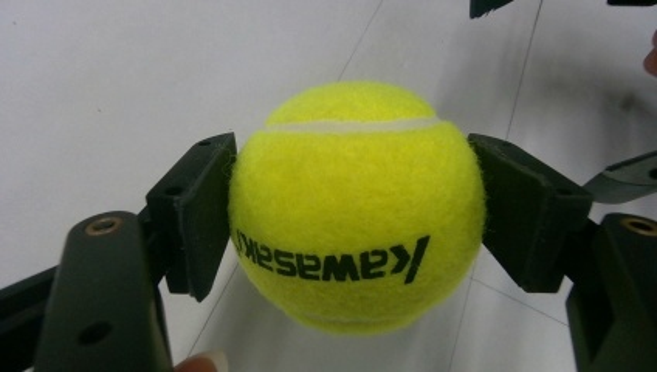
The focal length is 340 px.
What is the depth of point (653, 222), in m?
0.069
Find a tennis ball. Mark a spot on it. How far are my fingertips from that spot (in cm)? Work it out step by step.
Where the fingertips would meet: at (343, 171), depth ~ 10.8 cm
Tennis ball: at (357, 203), depth ~ 7.0 cm
Ahead = object depth - fingertip depth = 7.0 - 10.8 = -3.8 cm
Right of the fingertips ~ 0.1 cm
Down from the fingertips ~ 0.8 cm
Total distance = sqrt(ahead**2 + right**2 + down**2) = sqrt((-3.8)**2 + 0.1**2 + 0.8**2) = 3.9 cm
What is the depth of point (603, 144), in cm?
19.0
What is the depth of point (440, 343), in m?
0.134
